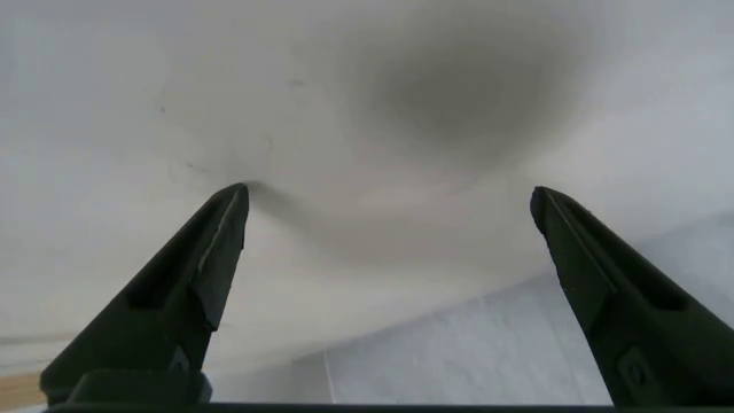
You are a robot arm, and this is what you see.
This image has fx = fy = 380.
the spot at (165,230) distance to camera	15.0 centimetres
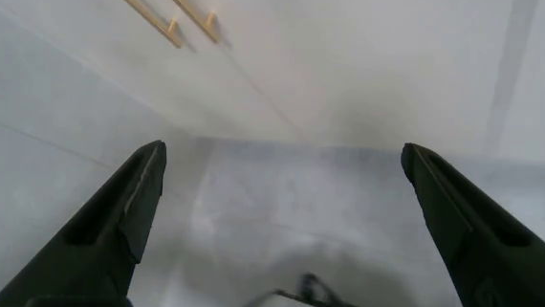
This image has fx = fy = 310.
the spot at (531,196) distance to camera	65.2 centimetres
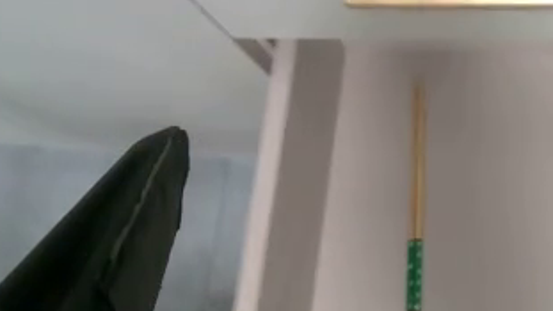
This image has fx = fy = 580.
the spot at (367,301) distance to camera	56.4 centimetres
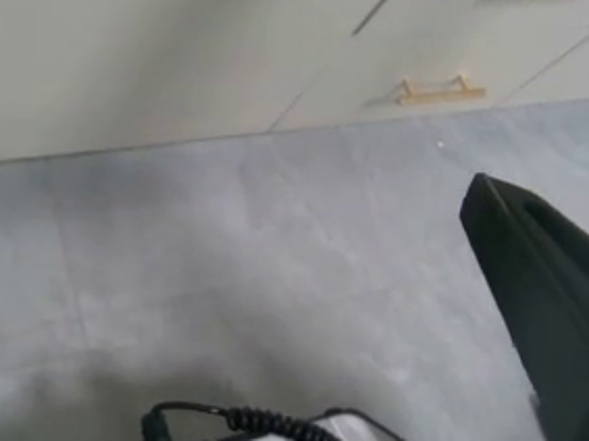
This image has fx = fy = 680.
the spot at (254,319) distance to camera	89.3 centimetres
